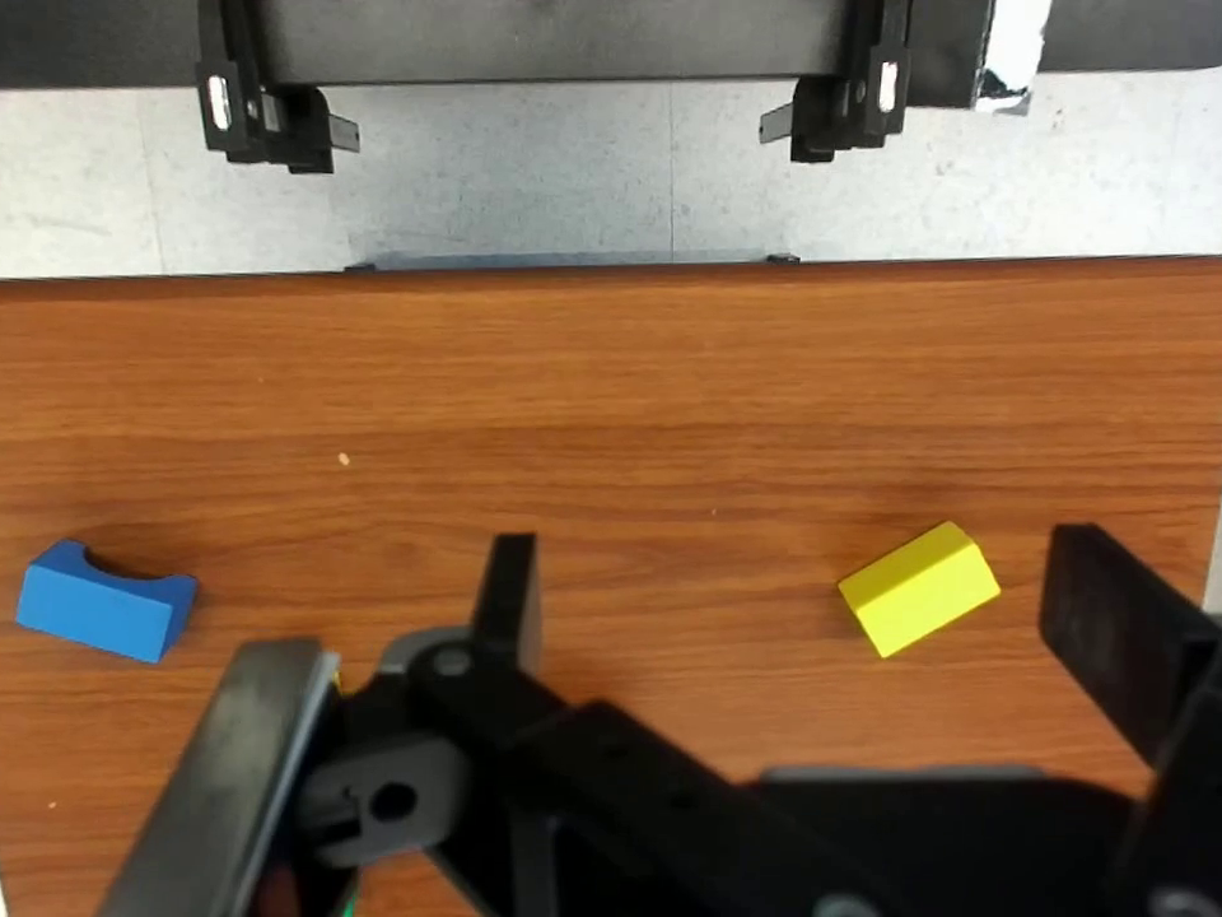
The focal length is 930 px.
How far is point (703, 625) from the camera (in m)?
0.443
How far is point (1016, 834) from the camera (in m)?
0.087
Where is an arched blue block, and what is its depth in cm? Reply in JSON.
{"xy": [108, 613], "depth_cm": 39.2}
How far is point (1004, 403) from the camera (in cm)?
42.3
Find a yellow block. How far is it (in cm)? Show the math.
Location: (928, 581)
Edge pixels: (859, 621), (981, 553)
Size in pixels = √((981 - 859)² + (621 - 553)²) = 140 px
True size ≈ 6.1 cm
Distance from the camera = focal length × true size / size in pixels = 930 × 6.1 / 140 = 40.5 cm
